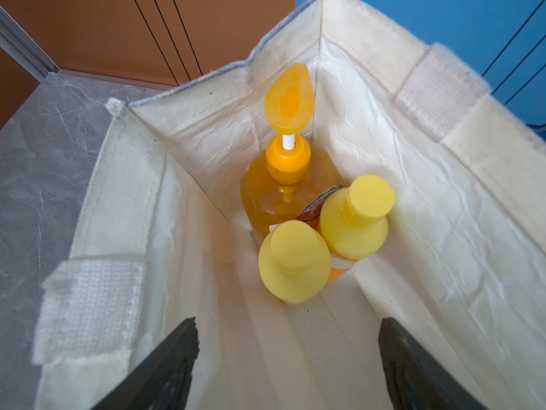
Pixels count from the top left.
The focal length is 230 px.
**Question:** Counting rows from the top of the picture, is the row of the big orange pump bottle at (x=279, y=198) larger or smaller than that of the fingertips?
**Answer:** smaller

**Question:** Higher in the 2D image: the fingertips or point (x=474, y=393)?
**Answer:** the fingertips

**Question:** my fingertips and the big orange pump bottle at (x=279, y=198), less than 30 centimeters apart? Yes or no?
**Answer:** yes

